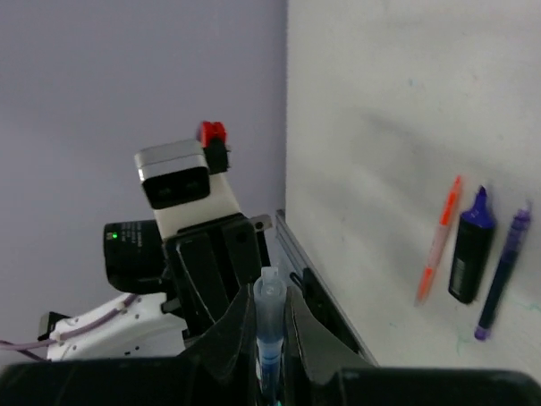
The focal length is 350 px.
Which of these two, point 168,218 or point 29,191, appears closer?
point 168,218

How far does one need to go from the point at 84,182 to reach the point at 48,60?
0.22 m

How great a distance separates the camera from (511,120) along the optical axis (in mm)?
231

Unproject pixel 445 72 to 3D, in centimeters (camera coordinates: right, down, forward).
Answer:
(14.0, -10.4, 28.1)

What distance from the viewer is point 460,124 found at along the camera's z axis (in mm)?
272

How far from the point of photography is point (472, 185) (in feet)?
0.88

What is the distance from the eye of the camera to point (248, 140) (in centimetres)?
73.1

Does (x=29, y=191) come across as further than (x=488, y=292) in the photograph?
Yes

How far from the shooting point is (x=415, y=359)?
1.216 feet

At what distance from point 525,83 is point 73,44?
0.62m

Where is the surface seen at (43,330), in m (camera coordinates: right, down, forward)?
(-0.285, 0.160, 0.435)

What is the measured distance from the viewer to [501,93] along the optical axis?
0.24 metres

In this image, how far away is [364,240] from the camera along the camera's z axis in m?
0.45

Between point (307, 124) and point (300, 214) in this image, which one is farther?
point (300, 214)

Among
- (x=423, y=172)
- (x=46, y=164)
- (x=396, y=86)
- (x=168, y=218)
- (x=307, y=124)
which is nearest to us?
(x=168, y=218)

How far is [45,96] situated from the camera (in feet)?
1.94

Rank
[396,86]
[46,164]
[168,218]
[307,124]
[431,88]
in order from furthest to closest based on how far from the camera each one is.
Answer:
1. [46,164]
2. [307,124]
3. [396,86]
4. [431,88]
5. [168,218]

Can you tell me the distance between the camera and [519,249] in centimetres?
23.4

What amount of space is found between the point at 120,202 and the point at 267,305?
2.162ft

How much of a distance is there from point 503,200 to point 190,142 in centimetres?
21.8

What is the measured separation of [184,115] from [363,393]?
685 millimetres

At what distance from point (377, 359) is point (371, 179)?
23.9 centimetres

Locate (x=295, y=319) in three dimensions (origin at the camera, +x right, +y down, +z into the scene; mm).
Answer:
(7, 34, 101)
